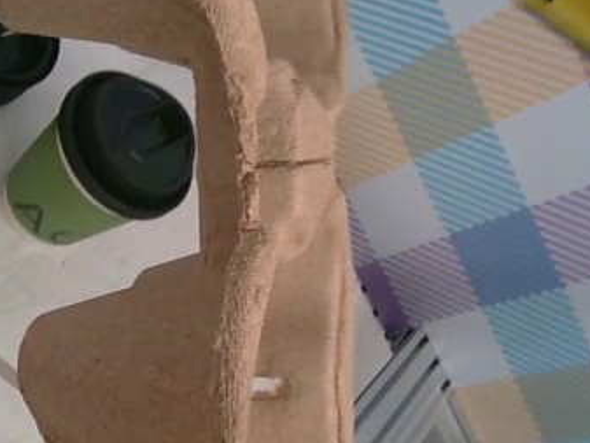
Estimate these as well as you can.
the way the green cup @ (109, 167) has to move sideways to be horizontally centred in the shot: right.
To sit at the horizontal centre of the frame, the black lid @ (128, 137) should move right.
